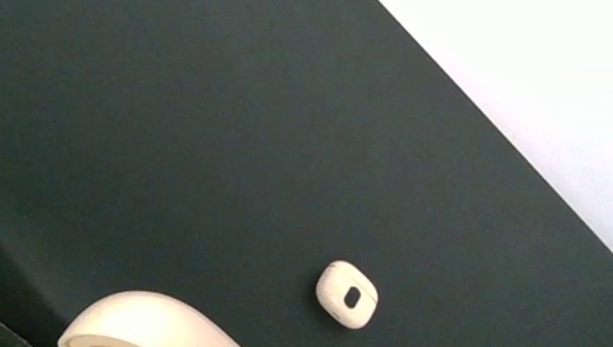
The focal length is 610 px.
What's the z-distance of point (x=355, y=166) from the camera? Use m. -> I'd estimate 0.59 m.
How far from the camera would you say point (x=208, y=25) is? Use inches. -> It's 22 in away.
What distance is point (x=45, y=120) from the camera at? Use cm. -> It's about 43 cm away.
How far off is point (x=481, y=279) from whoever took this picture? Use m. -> Point (x=481, y=279) sits about 0.63 m away.
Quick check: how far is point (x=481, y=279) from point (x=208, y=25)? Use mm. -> Approximately 370 mm.
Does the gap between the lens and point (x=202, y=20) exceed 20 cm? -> Yes
